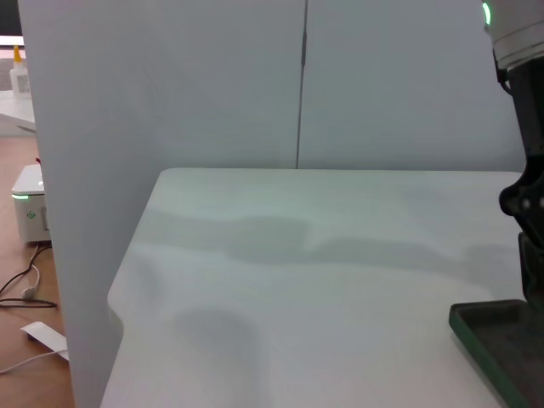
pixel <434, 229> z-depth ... 25.4 in
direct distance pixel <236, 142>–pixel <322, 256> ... 12.9 in
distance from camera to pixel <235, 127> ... 32.0 in
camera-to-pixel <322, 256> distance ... 22.0 in
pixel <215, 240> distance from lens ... 22.7 in
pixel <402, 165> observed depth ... 35.0 in
